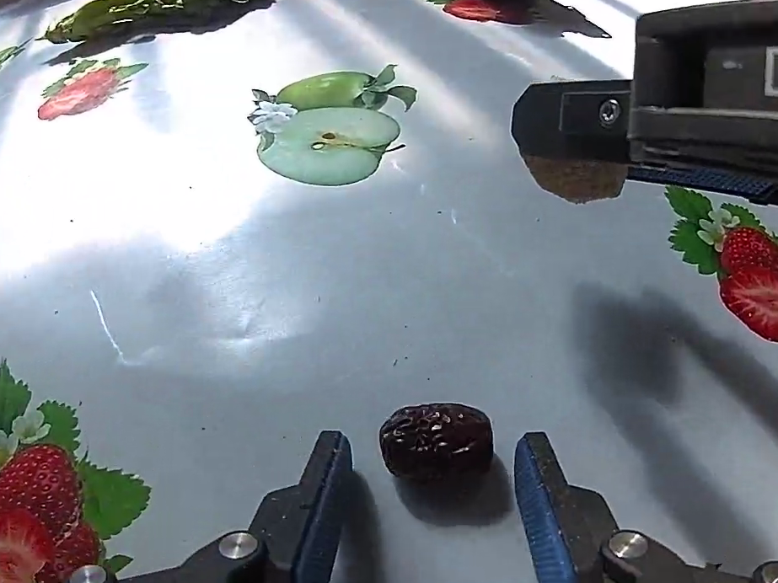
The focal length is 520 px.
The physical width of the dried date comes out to 1.8 centimeters.
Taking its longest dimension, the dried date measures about 2.6 centimeters.
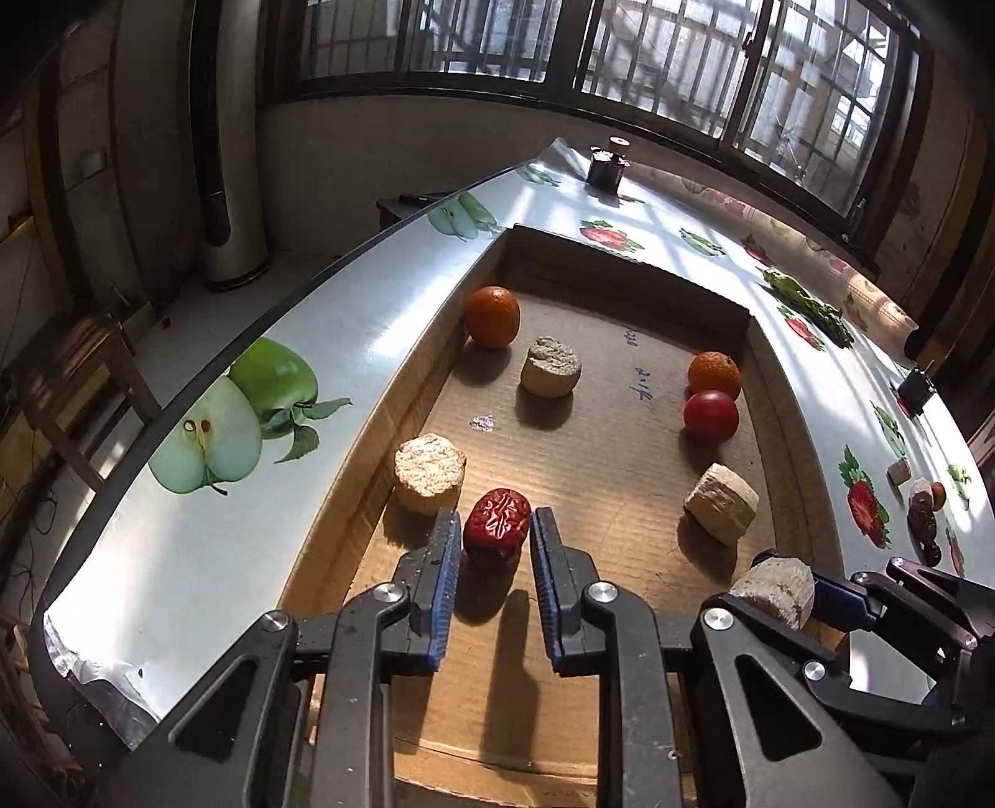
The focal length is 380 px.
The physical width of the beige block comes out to 2.5 centimeters.
